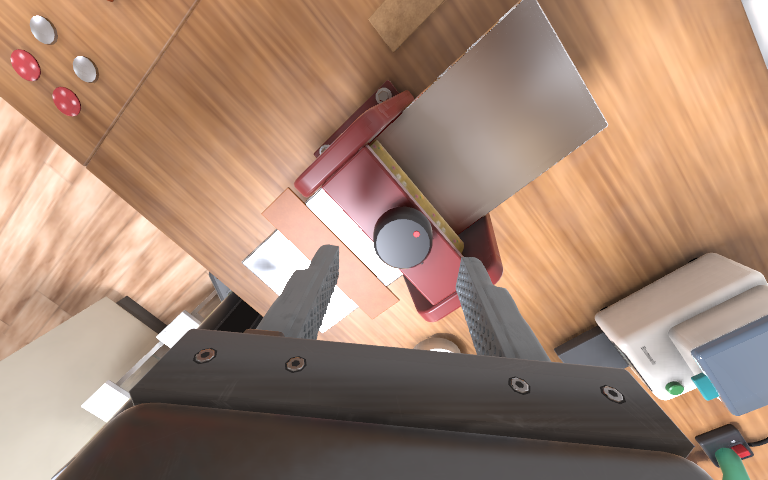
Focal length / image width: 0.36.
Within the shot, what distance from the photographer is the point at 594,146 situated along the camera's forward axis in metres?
0.34

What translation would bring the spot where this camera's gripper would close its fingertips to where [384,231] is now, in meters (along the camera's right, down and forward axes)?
(-0.008, -0.020, 0.021)

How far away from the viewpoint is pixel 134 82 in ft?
1.12

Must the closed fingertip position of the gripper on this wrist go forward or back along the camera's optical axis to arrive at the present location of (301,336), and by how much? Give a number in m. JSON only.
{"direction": "back", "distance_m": 0.064}

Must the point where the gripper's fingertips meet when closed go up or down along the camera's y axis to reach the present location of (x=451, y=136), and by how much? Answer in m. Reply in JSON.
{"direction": "up", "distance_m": 0.102}

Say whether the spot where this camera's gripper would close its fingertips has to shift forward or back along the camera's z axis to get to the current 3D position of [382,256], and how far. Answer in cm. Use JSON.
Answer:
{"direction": "forward", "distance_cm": 2.8}

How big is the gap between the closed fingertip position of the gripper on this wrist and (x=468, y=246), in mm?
114

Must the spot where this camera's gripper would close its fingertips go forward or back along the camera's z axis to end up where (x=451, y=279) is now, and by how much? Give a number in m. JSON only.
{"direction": "forward", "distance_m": 0.051}

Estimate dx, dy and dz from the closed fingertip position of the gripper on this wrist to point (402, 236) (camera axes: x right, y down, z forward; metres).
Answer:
(0.004, -0.017, 0.022)

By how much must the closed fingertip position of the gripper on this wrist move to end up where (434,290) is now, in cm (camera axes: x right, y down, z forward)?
(2.9, 2.2, 5.5)

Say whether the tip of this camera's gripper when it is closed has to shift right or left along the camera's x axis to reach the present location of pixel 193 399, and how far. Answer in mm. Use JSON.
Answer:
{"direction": "left", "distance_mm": 45}

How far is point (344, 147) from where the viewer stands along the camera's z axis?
183 millimetres

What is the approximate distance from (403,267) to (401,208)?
3.8cm

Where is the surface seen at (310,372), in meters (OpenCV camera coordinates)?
(-0.016, 0.029, 0.066)

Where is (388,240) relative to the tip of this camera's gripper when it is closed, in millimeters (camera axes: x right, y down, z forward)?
(-5, -14, 24)

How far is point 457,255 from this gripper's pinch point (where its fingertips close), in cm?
6.2

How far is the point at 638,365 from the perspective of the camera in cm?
37.4

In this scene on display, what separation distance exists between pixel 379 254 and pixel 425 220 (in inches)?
1.43

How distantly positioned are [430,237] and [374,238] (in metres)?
0.04

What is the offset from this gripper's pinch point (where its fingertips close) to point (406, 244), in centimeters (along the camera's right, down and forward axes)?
(0.6, -1.2, 2.4)
